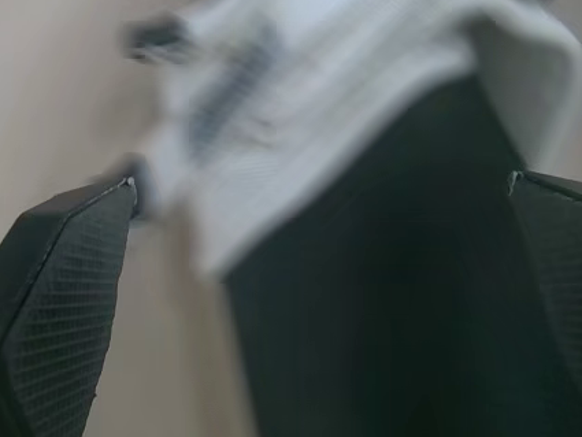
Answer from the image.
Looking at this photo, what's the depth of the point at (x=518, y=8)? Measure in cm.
12.7 cm

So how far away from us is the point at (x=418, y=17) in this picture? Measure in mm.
132 mm

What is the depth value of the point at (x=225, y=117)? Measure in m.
0.138 m

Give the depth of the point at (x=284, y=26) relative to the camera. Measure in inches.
5.4 in

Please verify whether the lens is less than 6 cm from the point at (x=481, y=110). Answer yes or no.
no

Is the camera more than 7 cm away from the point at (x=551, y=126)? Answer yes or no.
yes

